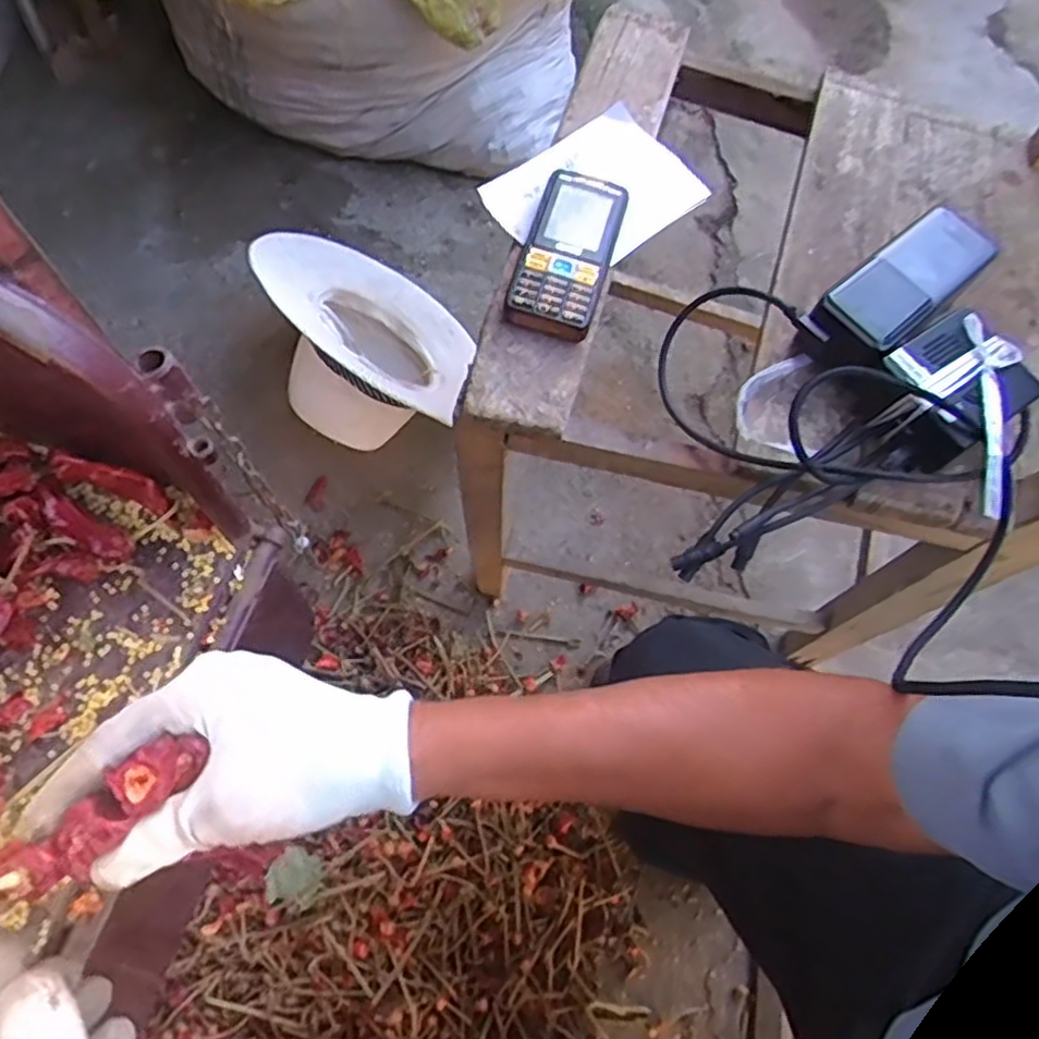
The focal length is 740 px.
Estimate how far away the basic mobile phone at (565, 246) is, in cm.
50.9
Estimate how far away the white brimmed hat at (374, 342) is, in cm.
87.6
